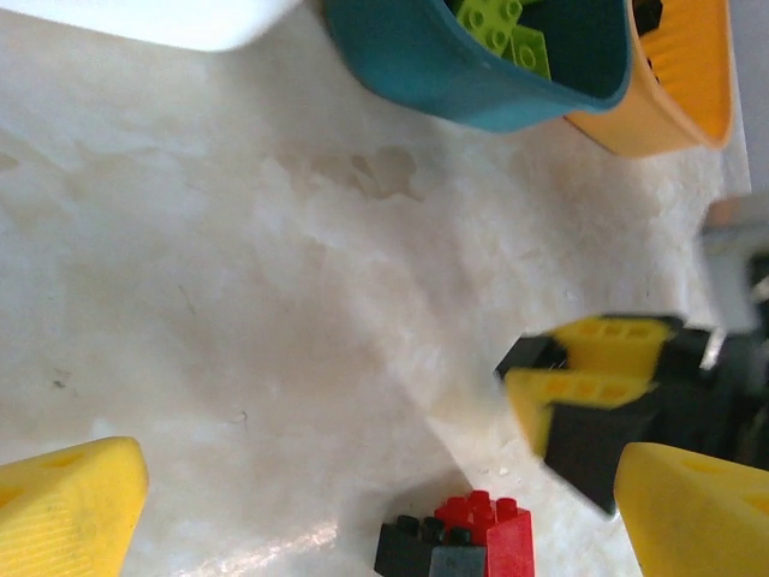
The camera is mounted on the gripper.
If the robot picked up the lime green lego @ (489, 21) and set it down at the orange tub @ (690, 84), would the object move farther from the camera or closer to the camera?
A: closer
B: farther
B
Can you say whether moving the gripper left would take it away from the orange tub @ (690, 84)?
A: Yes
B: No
A
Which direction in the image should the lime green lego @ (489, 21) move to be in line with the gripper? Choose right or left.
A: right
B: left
B
